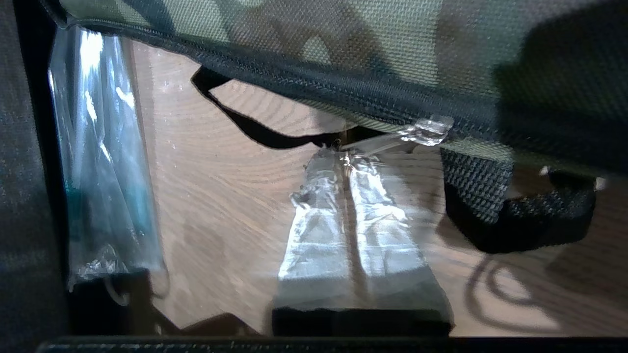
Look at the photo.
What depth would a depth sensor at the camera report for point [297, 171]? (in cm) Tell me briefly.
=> Measured from the camera, point [297, 171] is 31.1 cm away.
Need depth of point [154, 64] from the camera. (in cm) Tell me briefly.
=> In camera coordinates, point [154, 64] has a depth of 42.0 cm.
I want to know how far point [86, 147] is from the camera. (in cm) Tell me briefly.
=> The estimated depth of point [86, 147] from the camera is 45.1 cm.
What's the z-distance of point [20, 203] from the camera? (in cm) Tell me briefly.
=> The distance between the lens and point [20, 203] is 45.7 cm.
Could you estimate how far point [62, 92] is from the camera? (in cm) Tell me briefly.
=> Along the camera's viewing axis, point [62, 92] is 43.1 cm out.
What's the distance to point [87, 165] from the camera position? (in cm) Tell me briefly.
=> From the viewpoint of this photo, point [87, 165] is 45.9 cm away.
